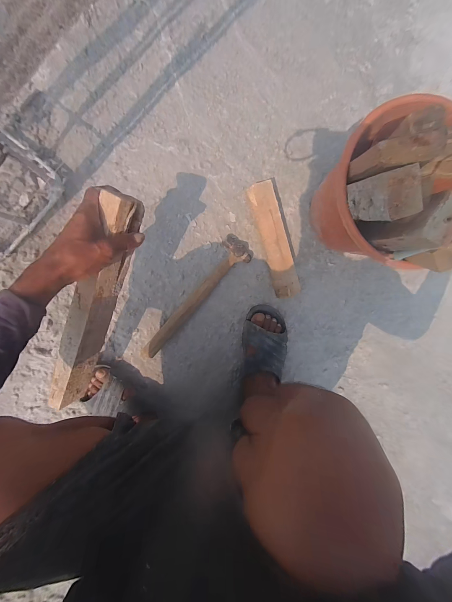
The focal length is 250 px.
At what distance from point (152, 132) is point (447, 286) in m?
0.864

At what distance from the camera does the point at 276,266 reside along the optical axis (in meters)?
0.597

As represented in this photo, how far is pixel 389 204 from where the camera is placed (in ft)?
0.948

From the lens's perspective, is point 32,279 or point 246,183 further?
point 246,183

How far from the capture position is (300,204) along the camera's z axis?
0.609 m

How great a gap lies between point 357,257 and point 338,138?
289 mm

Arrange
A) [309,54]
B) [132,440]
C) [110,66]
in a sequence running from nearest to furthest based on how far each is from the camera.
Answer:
[132,440] < [110,66] < [309,54]

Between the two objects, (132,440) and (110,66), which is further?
(110,66)

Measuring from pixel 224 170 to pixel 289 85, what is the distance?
0.260 m

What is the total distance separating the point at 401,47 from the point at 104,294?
89.7cm

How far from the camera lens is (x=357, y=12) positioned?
59.3 cm

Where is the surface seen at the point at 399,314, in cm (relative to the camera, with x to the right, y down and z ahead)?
(49.3, 3.8, 70.0)

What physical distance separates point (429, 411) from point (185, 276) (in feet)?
2.656

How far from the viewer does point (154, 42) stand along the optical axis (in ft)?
1.770

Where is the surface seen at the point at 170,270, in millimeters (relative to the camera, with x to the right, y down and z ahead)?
(-132, -73, 587)

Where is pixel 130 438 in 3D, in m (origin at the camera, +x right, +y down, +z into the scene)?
(-0.119, 0.171, 0.306)

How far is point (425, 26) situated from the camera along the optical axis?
0.606 metres

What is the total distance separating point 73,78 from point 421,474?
137.3 cm

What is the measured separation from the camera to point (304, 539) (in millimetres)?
159

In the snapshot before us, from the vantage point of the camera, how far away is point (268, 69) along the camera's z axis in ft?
1.925

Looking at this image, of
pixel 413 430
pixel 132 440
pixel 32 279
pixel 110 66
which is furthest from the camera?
pixel 413 430

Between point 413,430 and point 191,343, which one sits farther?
point 413,430

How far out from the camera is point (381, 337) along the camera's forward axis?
2.219 feet
